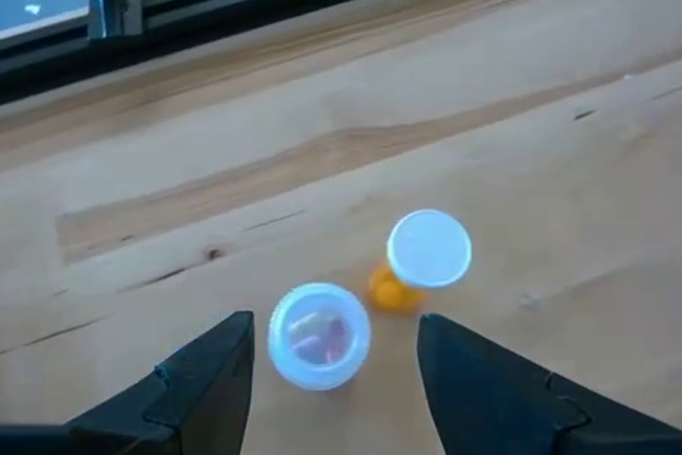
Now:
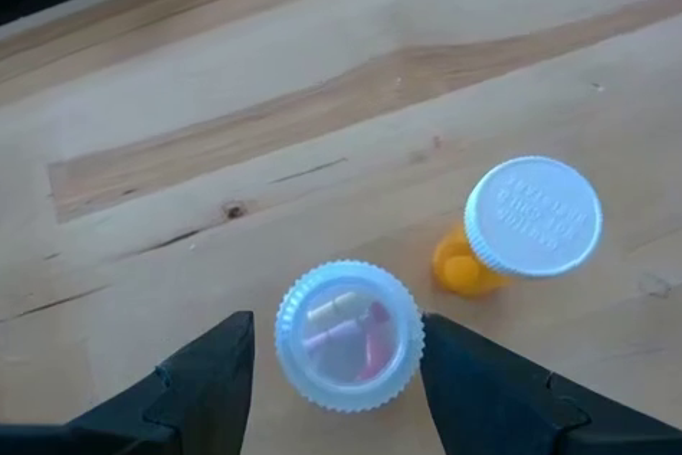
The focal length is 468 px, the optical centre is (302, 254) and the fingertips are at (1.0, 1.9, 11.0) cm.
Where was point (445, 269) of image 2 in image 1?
[378, 294]
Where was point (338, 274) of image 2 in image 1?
[311, 292]
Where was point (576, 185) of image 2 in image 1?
[454, 228]
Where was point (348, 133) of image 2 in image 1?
[302, 191]
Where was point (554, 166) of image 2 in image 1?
[441, 216]
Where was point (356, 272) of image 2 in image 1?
[323, 290]
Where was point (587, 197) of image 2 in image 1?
[461, 236]
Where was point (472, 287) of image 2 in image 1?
[399, 305]
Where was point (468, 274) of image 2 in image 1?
[394, 296]
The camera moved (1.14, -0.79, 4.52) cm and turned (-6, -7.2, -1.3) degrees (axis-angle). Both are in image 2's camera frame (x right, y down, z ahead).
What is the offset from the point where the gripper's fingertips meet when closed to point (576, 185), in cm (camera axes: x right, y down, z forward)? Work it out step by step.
Same point in image 1: (454, 228)
Lens distortion: small
Without the rotation = (454, 228) rotated by (6, 7.2, 1.3) degrees = (526, 180)
Parallax in x = 526 - 576 = -50 px
Pixels from centre = 526 - 302 = 224 px
Depth = (focal length * move right - pixels from centre * move ahead) / parallax = (468 * 1.14 - 224 * 4.52) / (-50) = (533.52 - 1012.48) / (-50) = -478.96 / (-50) = 9.6 cm
Right of the camera = (x - centre x) * depth / focal length = (576 - 302) * 9.6 / 468 = 5.6 cm
Down from the camera = (y - centre y) * depth / focal length = (185 - 254) * 9.6 / 468 = -1.4 cm
From the fingertips = (right, down, depth) - fingertips = (5.6, -1.4, 9.6) - (1.0, 1.9, 11.0) = (4.6, -3.3, -1.4) cm
If I closed now, would that point be between the fingertips? no
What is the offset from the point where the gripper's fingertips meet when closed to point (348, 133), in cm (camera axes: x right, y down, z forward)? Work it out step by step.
Same point in image 1: (302, 191)
Lens distortion: small
Without the rotation = (302, 191) rotated by (6, 7.2, 1.3) degrees = (364, 140)
Parallax in x = 364 - 348 = 16 px
Pixels from centre = 364 - 302 = 62 px
Depth = (focal length * move right - pixels from centre * move ahead) / parallax = (468 * 1.14 - 62 * 4.52) / 16 = (533.52 - 280.24) / 16 = 253.28 / 16 = 15.8 cm
Right of the camera = (x - centre x) * depth / focal length = (348 - 302) * 15.8 / 468 = 1.6 cm
Down from the camera = (y - centre y) * depth / focal length = (133 - 254) * 15.8 / 468 = -4.1 cm
From the fingertips = (right, down, depth) - fingertips = (1.6, -4.1, 15.8) - (1.0, 1.9, 11.0) = (0.6, -6.0, 4.8) cm
If I closed now, would that point be between the fingertips? no
